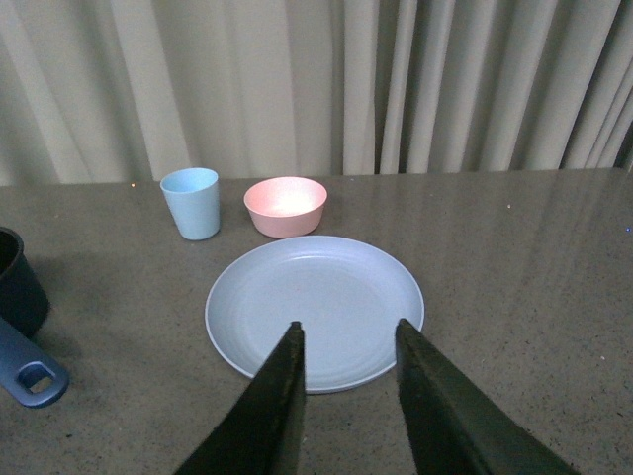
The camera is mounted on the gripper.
What distance separates the surface at column 108, row 282 from the surface at column 321, row 73? Roughly is fine.

44 cm

Tell me the distance from the viewpoint to the surface at column 347, row 105. Roughly is fine.

65 cm

Measure how much further back the surface at column 363, row 121 is relative to the surface at column 108, row 282. Roughly is fine.

17 cm

In this picture, how far from the camera is the surface at column 563, row 265? Roughly is fine.

49 cm

Tell me if the surface at column 126, row 108 is nearer to the camera than 100 cm.

Yes

At what distance from the camera does the surface at column 321, row 73 appear? Roughly is fine.

63 cm

What is the depth value of the surface at column 617, row 116? Roughly is fine.

66 cm

Any idea how far the surface at column 347, row 105 is from the surface at column 126, row 108? Roughly is fine.

38 cm

